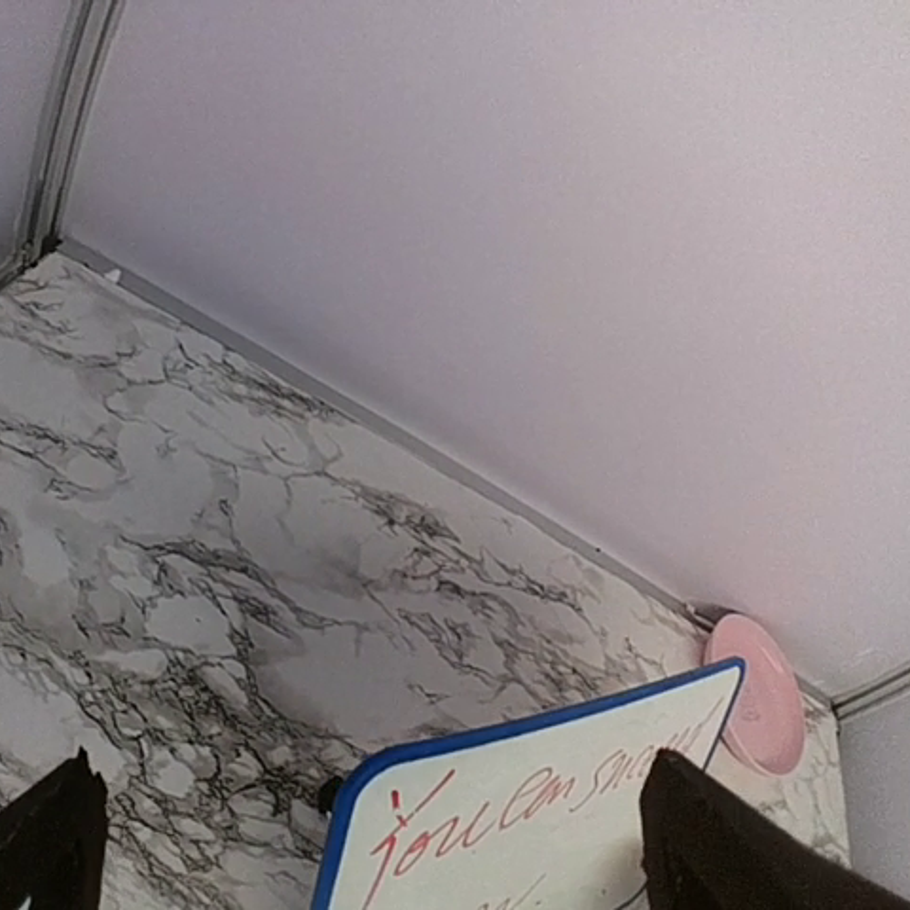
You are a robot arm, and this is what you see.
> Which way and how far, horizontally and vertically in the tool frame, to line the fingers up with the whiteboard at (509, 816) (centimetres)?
Right 6.1 centimetres / down 15.5 centimetres.
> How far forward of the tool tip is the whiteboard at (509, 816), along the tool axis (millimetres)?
About 100 millimetres.
